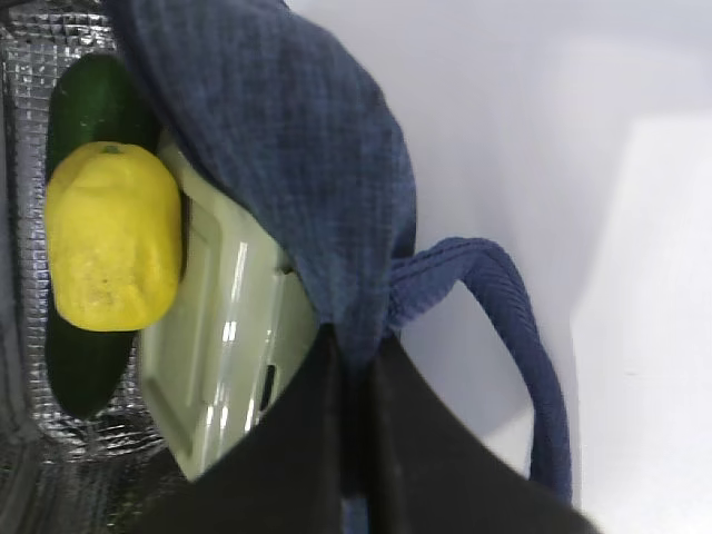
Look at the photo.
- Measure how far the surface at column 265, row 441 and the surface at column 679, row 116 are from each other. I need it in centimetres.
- 13.9 centimetres.
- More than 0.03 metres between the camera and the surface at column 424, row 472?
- Yes.
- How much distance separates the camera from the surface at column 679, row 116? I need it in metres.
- 0.149 metres.
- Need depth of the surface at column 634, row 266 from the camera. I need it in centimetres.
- 16.1 centimetres.
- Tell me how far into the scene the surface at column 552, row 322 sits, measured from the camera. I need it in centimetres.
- 18.0 centimetres.
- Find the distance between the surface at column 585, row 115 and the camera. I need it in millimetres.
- 166 millimetres.
